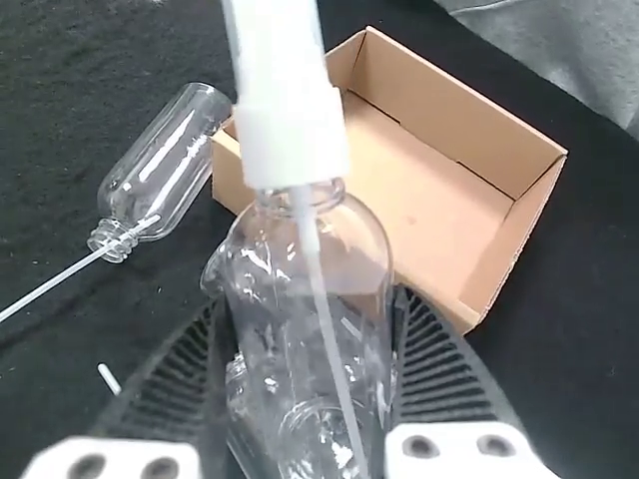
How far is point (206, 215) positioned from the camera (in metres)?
0.261

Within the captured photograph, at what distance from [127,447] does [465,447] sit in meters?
0.058

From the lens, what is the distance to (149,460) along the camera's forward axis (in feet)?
0.246

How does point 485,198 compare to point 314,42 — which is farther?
point 485,198

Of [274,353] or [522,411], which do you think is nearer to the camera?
[274,353]

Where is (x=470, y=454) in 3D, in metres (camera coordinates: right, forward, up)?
(0.026, 0.075, -0.036)

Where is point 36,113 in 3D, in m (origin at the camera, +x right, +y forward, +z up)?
(-0.168, 0.277, 0.074)

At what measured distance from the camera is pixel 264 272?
0.381 ft

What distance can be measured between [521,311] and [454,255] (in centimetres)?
5.0

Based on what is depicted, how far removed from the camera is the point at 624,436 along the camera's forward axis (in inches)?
9.56

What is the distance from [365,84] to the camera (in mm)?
343

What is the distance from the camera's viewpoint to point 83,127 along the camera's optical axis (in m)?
0.278

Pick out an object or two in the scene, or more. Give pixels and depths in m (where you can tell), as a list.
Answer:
- clear bottle (301, 330)
- cardboard box (439, 191): 0.313 m

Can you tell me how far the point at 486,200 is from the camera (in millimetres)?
321

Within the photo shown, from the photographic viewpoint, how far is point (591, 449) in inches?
9.26

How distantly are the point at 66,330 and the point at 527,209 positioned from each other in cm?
26.4

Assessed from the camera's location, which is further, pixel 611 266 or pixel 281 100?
pixel 611 266

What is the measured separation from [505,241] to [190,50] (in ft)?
0.844
